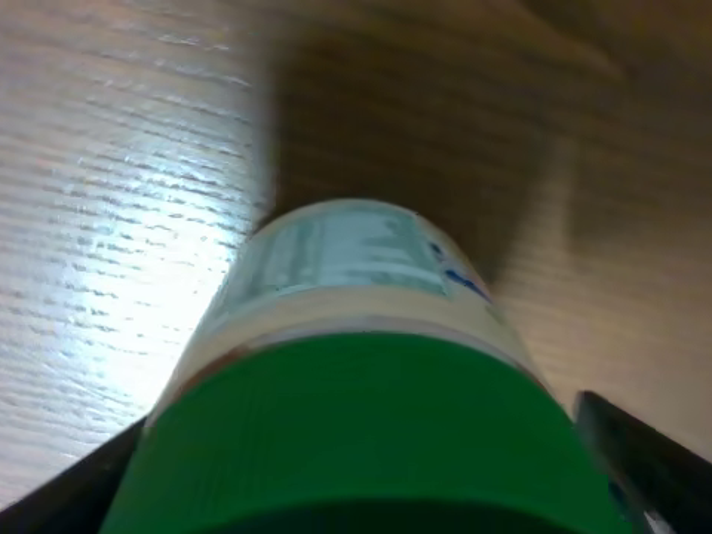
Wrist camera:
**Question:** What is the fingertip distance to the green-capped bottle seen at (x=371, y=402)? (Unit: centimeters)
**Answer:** 4.6 cm.

